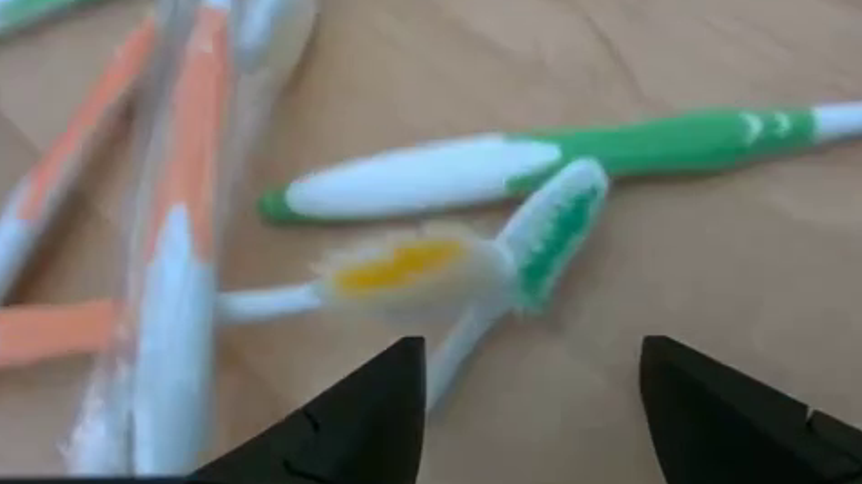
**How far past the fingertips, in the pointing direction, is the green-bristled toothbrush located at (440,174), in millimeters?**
26 mm

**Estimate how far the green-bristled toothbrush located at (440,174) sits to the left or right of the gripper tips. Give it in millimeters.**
left: 18 mm

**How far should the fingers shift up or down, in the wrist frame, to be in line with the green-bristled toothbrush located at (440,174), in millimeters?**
up: 29 mm

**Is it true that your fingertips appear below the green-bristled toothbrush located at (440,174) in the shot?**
yes

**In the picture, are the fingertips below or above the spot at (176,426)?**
above

